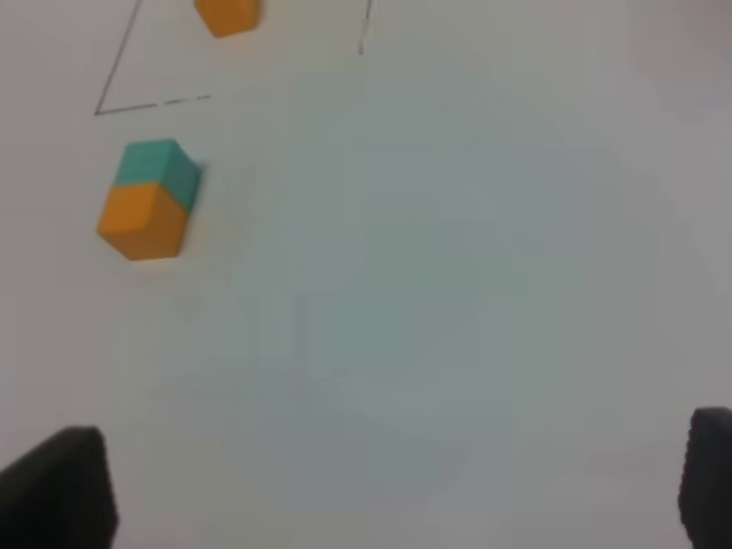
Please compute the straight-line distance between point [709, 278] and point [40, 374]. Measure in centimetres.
42.5 cm

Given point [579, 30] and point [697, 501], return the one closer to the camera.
Point [697, 501]

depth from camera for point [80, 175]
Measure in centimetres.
58.4 cm

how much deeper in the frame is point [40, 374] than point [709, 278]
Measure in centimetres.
11.4 cm

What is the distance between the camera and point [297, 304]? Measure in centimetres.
44.3 cm

